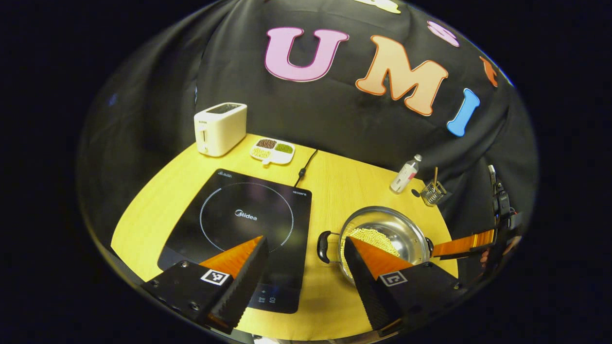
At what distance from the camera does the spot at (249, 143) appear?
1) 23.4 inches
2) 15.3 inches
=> 1
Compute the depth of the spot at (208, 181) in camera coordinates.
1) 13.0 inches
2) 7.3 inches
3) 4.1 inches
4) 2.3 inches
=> 1
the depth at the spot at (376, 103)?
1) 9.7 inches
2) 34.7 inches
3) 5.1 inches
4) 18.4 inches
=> 4
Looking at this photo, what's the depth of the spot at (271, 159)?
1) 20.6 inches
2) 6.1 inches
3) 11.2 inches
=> 1
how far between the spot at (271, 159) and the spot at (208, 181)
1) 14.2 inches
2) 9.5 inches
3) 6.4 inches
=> 2
